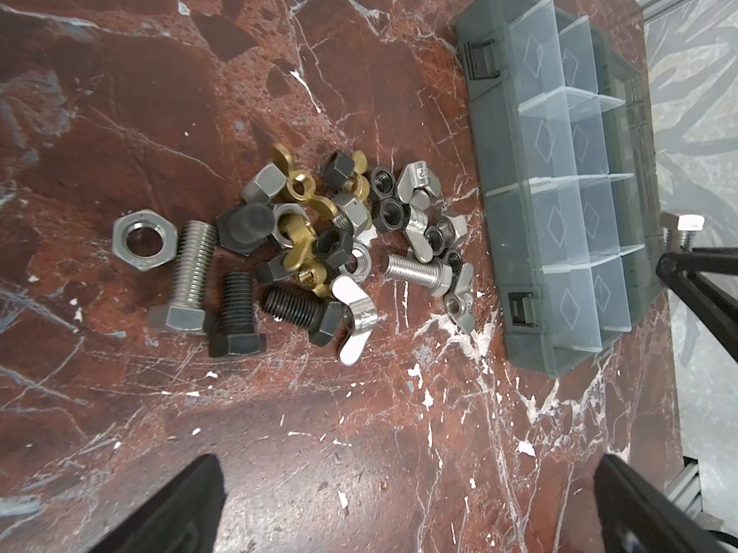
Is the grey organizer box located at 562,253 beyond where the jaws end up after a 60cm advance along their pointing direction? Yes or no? no
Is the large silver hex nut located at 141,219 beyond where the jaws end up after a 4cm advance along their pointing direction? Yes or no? yes
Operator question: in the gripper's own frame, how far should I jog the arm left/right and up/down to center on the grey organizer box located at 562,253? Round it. right: 14cm, then down: 6cm
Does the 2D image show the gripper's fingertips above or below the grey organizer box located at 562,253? below
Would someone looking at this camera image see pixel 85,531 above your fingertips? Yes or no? no
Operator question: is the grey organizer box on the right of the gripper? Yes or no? yes
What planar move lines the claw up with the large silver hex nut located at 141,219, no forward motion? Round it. left: 12cm, then up: 3cm
